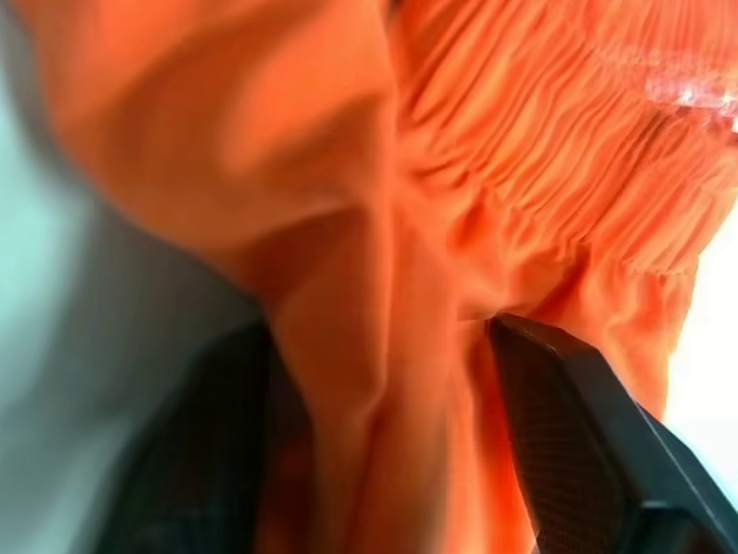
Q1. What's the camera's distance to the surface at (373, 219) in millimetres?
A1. 71 millimeters

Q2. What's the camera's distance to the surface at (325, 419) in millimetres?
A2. 71 millimeters

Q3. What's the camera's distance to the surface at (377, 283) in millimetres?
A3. 71 millimeters

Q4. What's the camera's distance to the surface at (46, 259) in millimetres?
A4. 70 millimeters

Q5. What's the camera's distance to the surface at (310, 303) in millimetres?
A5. 72 millimeters

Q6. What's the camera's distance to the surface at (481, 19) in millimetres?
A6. 86 millimeters

